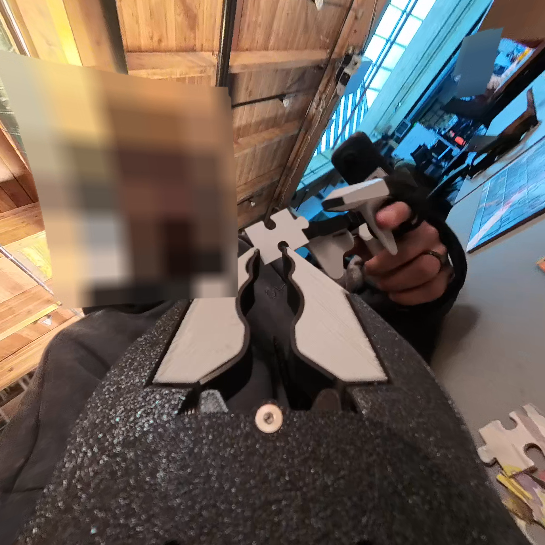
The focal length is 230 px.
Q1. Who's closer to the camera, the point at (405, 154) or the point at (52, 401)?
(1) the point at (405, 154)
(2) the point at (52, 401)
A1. 2

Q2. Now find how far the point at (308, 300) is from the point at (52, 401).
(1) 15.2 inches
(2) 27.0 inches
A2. 1

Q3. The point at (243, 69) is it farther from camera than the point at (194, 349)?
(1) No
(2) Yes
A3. 2

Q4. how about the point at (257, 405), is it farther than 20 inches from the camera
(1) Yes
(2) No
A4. 2

